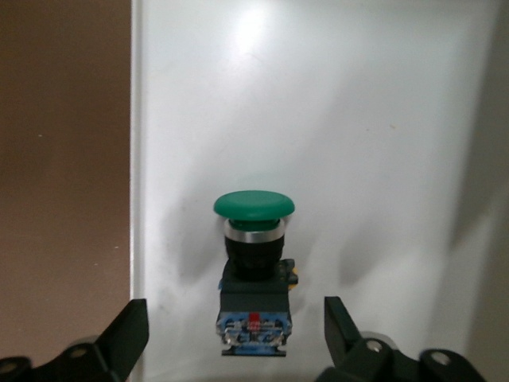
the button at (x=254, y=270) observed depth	0.14 m.
